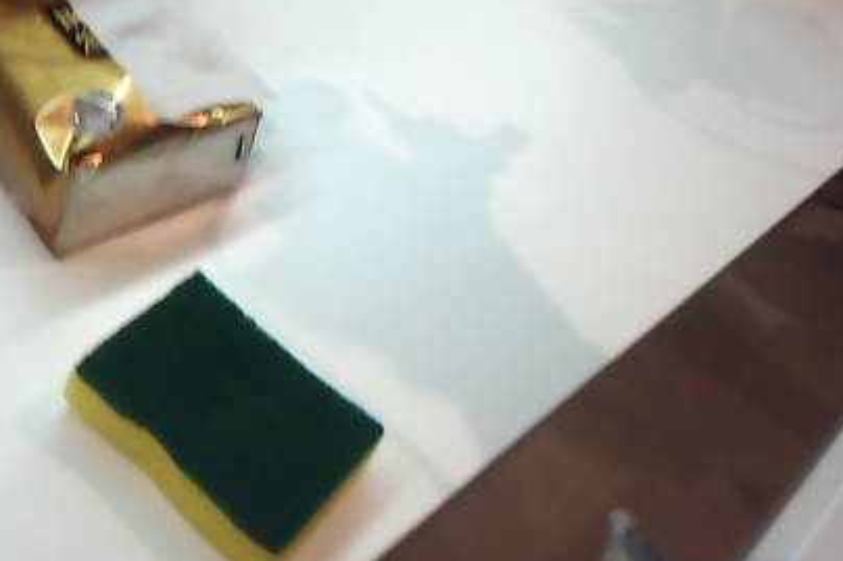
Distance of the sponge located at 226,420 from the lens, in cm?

about 35.1 centimeters

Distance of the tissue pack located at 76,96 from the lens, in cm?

about 39.2 centimeters

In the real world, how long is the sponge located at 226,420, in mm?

about 101 millimeters

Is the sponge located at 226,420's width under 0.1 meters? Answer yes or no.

yes

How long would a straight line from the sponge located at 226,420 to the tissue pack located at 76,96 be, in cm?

about 14.6 centimeters

